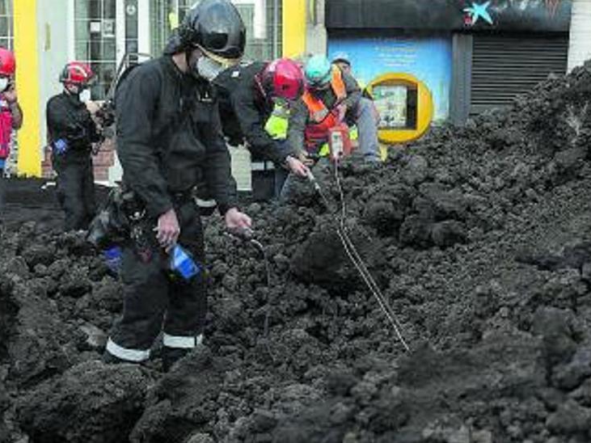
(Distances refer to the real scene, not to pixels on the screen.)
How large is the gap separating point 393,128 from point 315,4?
2.08m

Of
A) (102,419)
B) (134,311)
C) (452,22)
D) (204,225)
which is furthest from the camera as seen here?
(452,22)

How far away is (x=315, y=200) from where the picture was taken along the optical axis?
7911mm

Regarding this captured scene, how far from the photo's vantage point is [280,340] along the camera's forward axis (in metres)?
5.81

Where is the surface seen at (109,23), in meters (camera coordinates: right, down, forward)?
(-2.73, -2.91, 16.68)

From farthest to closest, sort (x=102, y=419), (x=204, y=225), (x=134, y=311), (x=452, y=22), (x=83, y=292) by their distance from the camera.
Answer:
(x=452, y=22) → (x=204, y=225) → (x=83, y=292) → (x=134, y=311) → (x=102, y=419)

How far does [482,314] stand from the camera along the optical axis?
4.07 meters

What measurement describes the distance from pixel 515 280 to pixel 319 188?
301cm

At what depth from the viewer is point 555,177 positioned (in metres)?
6.48

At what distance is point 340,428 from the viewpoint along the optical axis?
326 centimetres

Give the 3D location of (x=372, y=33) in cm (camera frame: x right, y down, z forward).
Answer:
(108, -265, 1602)

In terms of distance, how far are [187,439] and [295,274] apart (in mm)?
2163

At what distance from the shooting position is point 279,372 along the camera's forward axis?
5324 mm

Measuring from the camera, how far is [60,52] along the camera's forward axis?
1673 centimetres

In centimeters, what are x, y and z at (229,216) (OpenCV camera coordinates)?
(-35, -3, 599)

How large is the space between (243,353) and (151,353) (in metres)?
0.48

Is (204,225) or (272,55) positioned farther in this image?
(272,55)

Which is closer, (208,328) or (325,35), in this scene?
(208,328)

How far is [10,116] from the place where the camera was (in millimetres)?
9520

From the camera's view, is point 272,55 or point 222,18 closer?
point 222,18

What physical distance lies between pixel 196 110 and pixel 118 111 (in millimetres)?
475

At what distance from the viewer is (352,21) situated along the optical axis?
15.9 m

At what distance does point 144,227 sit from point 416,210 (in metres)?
1.87
